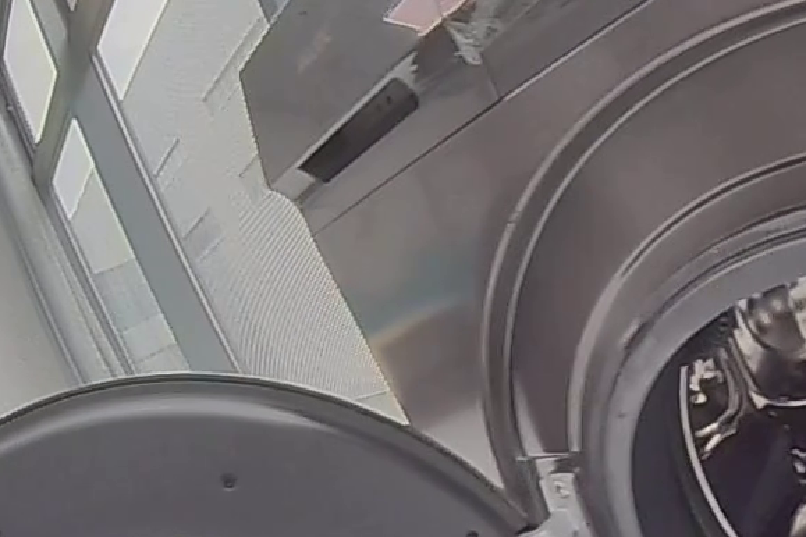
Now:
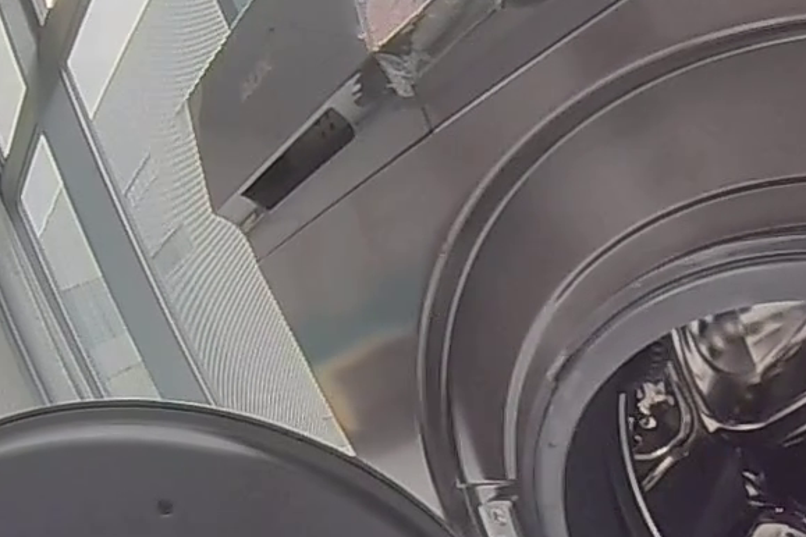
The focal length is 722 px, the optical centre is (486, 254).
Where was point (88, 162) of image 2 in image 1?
[120, 146]
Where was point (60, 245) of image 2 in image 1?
[93, 229]
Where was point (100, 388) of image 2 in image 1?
[137, 368]
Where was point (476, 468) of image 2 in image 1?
[536, 441]
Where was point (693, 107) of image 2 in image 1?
[772, 72]
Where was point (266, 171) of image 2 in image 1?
[325, 143]
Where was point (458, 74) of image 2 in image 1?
[529, 41]
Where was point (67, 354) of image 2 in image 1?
[101, 336]
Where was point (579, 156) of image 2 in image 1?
[653, 122]
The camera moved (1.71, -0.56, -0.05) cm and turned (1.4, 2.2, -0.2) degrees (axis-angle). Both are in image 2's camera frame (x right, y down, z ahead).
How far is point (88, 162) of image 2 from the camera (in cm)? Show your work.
In image 1: (120, 146)
Lens distortion: too large to triangulate
Depth by eye ≈ 247.0 cm
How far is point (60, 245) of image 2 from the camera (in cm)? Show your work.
In image 1: (93, 229)
Lens distortion: too large to triangulate
Depth by eye ≈ 313.8 cm
